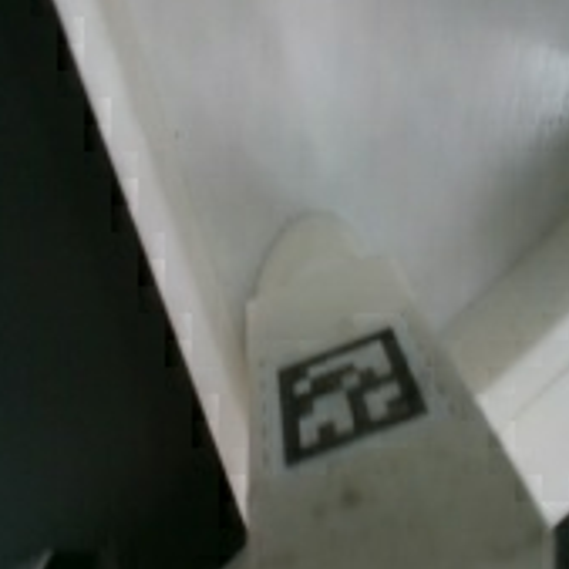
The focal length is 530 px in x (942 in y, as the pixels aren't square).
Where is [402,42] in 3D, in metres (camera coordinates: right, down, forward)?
(0.030, -0.034, 0.134)

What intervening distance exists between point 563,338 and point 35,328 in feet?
0.424

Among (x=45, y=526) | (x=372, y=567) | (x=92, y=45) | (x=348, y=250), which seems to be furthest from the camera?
(x=45, y=526)

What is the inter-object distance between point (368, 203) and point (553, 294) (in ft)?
0.154

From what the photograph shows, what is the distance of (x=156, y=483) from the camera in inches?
5.82

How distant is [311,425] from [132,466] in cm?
8.2

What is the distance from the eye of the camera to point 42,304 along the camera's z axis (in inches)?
5.42

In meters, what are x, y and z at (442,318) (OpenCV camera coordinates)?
(0.044, 0.005, 0.146)

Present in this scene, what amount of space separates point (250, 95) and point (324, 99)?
19 mm

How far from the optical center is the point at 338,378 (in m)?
0.087

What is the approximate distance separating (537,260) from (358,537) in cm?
10.0

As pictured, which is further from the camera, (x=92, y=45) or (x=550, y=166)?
(x=550, y=166)

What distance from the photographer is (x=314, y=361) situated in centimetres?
9.3

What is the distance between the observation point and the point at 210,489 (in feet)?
0.491

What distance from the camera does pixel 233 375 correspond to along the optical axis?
120 mm

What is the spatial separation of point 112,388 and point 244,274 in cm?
3.9

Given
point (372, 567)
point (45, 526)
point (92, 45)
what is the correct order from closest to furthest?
point (372, 567)
point (92, 45)
point (45, 526)

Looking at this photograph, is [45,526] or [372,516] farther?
[45,526]

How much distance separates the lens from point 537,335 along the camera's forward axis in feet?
0.402

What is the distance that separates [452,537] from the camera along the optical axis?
0.192 feet

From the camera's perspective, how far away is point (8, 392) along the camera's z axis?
14.1 centimetres

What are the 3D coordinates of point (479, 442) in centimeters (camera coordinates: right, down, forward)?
(2.5, 1.1, 6.7)

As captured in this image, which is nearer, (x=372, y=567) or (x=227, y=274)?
(x=372, y=567)
